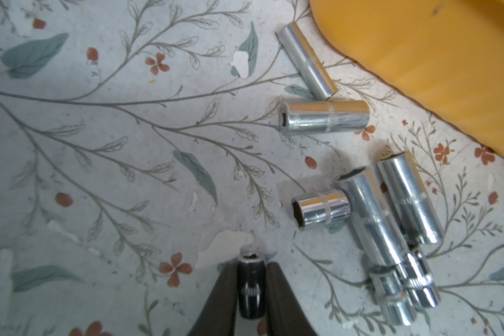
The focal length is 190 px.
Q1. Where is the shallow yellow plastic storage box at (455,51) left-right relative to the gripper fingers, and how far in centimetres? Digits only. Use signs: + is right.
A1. 9.0

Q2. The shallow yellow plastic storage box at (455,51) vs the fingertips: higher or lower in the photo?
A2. higher

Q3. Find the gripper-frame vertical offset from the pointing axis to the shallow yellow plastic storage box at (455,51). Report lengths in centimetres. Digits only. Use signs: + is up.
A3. 9.3

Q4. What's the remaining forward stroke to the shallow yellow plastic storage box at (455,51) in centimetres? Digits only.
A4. 3.5

